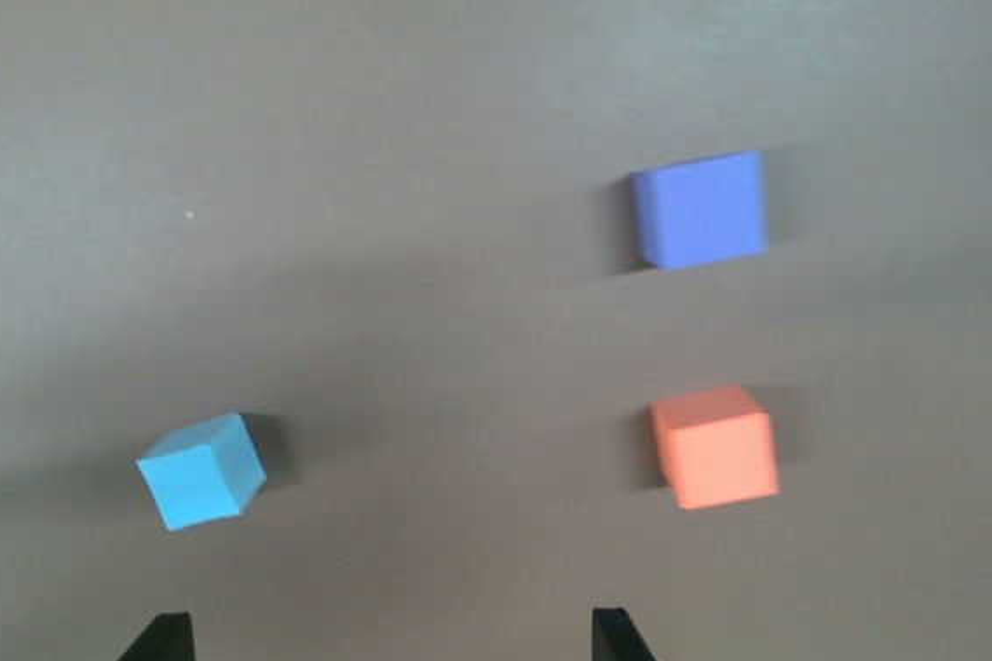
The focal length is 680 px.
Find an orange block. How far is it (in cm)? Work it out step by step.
Pixel: (715, 442)
Opposite edges: (705, 391), (726, 502)
Size in the image = sqrt((726 - 705)**2 + (502 - 391)**2) = 113 px
Actual size ~ 8.0 cm
Distance from the camera = focal length * actual size / size in the image = 680 * 8.0 / 113 = 48.1 cm
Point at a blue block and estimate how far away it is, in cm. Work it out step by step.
Pixel: (203, 473)
Opposite edges: (152, 495), (257, 452)
Size in the image = sqrt((257 - 152)**2 + (495 - 452)**2) = 113 px
Actual size ~ 8.2 cm
Distance from the camera = focal length * actual size / size in the image = 680 * 8.2 / 113 = 49.3 cm
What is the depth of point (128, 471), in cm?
56.0
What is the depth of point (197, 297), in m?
0.507
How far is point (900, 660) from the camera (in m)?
0.554
